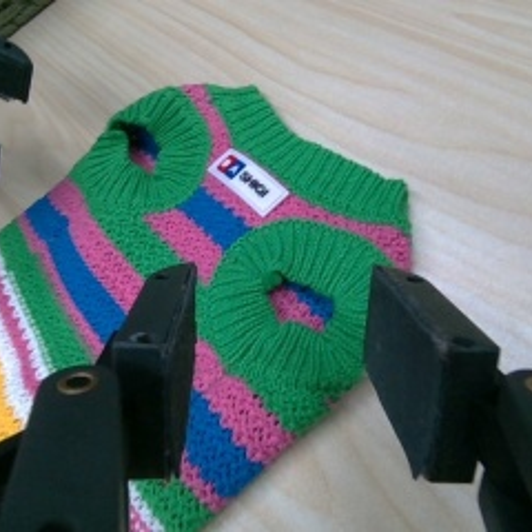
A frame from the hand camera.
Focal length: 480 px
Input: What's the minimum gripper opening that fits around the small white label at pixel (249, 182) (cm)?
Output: Somewhere near 1.4 centimeters.
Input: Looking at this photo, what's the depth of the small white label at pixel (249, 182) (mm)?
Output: I'd estimate 186 millimeters.
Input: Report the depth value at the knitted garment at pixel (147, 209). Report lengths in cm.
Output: 19.8 centimeters from the camera.
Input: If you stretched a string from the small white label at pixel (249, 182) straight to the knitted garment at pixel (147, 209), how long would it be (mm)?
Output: ~44 millimeters
